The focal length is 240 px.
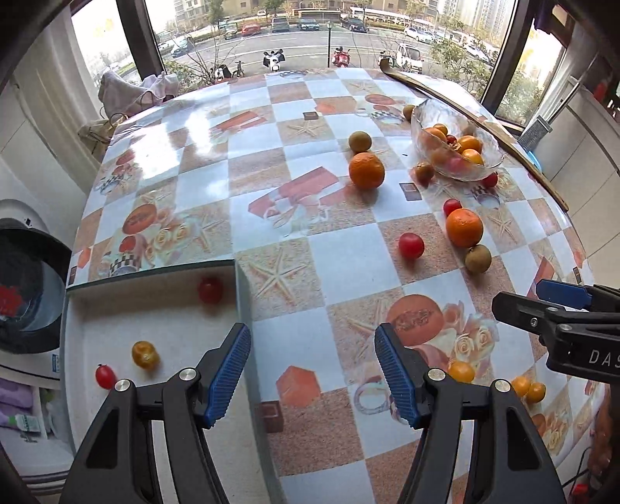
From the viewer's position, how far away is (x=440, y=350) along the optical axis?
165mm

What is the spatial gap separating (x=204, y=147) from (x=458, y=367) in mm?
364

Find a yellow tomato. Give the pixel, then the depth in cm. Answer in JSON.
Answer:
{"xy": [145, 354], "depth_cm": 14.2}

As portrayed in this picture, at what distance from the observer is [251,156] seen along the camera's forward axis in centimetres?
25.2

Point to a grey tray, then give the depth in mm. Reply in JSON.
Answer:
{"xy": [244, 306], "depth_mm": 160}

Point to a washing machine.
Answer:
[27, 295]

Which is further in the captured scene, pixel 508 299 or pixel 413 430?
pixel 413 430

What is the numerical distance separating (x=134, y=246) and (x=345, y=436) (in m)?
0.268

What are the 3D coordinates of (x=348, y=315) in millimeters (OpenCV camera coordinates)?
(28, 38, 179)

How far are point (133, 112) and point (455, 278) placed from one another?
88.3cm

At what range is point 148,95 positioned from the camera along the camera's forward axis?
45.3cm

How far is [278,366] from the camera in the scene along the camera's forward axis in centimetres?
16.3

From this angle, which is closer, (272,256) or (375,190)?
(272,256)

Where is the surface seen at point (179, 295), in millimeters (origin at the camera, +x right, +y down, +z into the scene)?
(-113, 26, 181)

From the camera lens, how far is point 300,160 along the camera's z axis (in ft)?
0.810

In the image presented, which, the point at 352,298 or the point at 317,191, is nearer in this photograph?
the point at 352,298

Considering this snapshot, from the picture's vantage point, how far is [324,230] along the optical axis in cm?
20.9

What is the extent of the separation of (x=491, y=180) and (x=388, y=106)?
196 mm

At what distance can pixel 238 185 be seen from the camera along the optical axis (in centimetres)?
23.2

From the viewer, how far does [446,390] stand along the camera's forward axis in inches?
2.50
